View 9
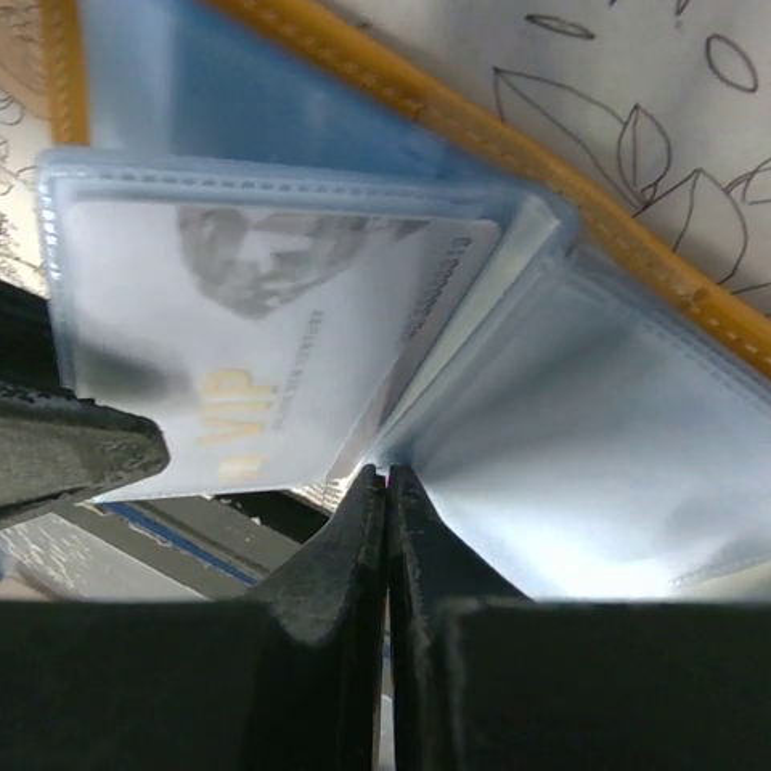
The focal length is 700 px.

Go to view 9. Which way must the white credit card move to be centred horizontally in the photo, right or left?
right

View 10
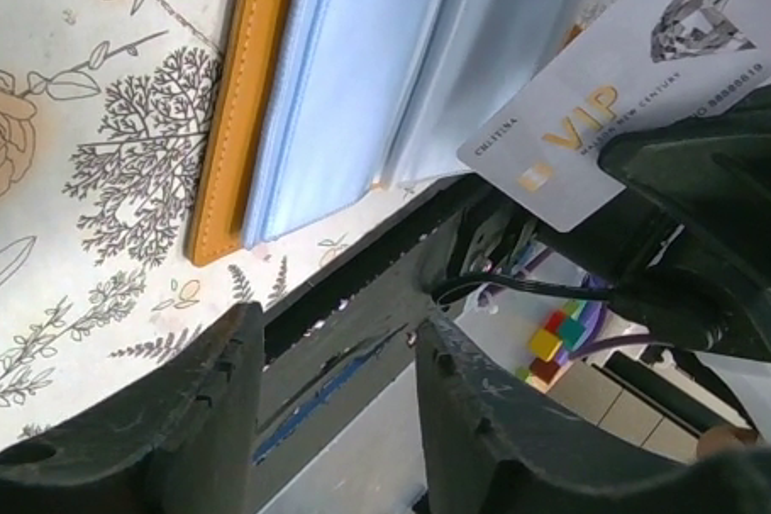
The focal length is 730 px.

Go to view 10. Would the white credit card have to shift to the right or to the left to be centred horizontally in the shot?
left

